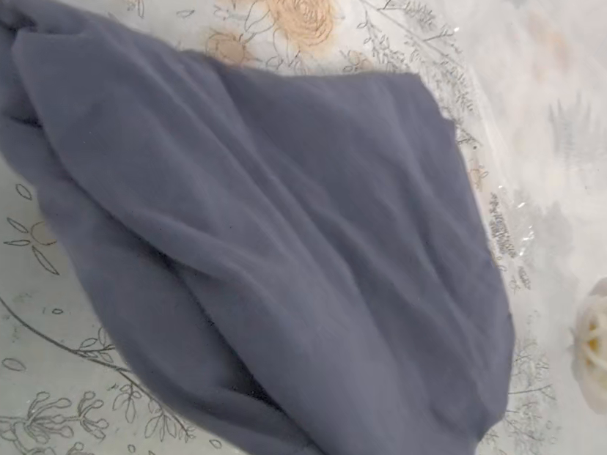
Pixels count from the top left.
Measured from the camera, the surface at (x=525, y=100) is 0.38 metres away.
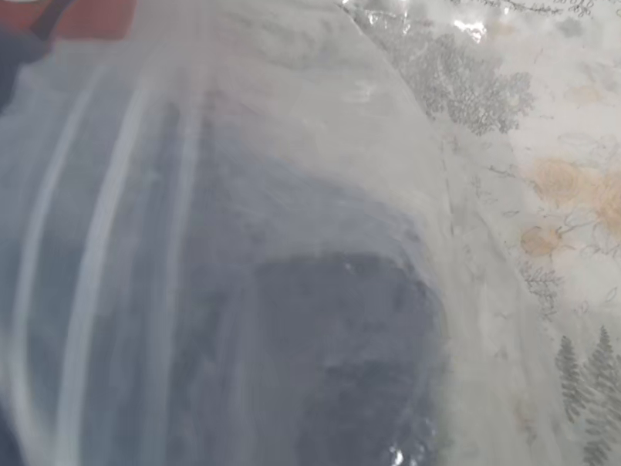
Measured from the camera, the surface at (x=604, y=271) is 0.23 metres away.
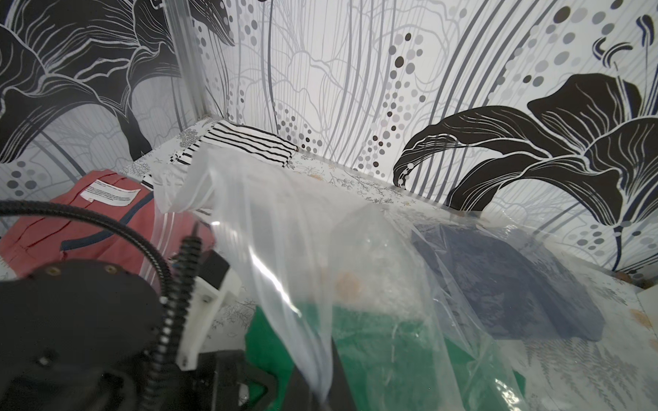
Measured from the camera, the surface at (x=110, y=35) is 0.42 metres away.
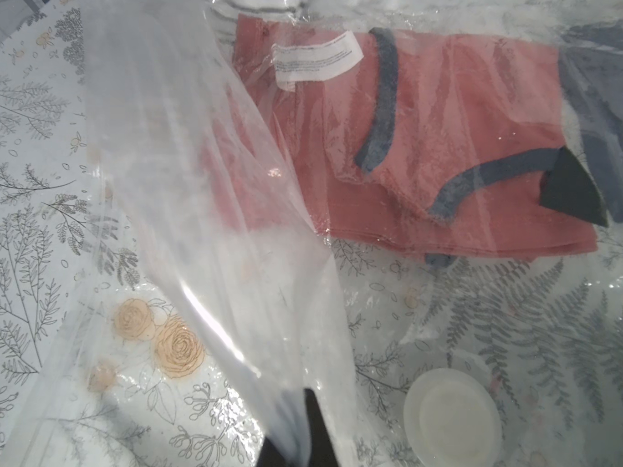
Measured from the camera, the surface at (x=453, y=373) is 0.20 metres away.
